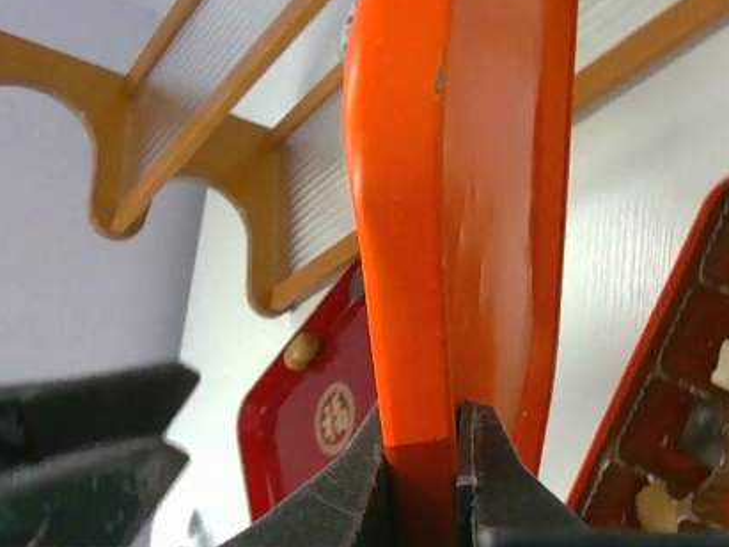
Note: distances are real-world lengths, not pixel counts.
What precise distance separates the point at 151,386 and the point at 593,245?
25.1 centimetres

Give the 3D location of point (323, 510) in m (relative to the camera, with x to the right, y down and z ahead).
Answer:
(-0.004, 0.027, 0.089)

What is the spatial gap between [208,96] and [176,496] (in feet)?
1.54

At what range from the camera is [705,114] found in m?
0.38

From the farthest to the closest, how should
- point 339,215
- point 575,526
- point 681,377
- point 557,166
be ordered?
point 339,215
point 681,377
point 557,166
point 575,526

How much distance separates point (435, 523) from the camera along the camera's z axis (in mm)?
102

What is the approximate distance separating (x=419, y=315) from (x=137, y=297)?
878 mm

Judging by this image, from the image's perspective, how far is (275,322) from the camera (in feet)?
2.38

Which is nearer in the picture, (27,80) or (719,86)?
(719,86)

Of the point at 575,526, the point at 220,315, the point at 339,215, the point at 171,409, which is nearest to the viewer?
the point at 575,526

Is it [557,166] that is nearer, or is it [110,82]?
[557,166]

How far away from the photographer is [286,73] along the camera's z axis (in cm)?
79.7

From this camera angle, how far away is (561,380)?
423 mm

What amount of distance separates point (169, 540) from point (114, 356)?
0.715 ft

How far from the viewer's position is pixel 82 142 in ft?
2.98

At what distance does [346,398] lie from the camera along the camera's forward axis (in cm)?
59.6

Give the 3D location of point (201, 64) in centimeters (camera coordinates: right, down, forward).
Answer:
(-11.1, -14.5, 56.9)

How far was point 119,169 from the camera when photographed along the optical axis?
2.143 feet

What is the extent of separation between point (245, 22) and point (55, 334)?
49.7 cm

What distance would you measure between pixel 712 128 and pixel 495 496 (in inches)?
13.43

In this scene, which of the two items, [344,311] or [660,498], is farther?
[344,311]

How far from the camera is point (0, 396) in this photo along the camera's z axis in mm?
291

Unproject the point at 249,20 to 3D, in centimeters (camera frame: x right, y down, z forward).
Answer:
(-7.0, -15.9, 51.0)
